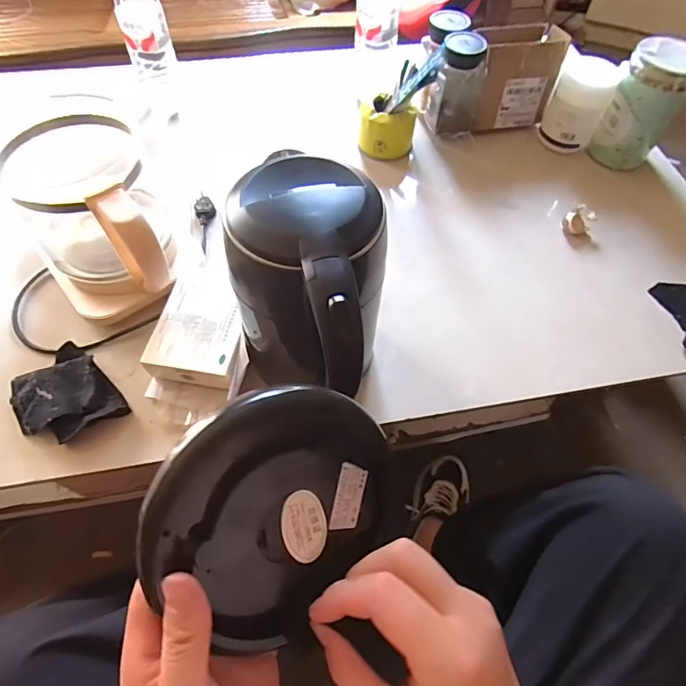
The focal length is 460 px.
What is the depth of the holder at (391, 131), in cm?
75.6
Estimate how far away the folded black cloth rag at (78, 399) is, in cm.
51.7
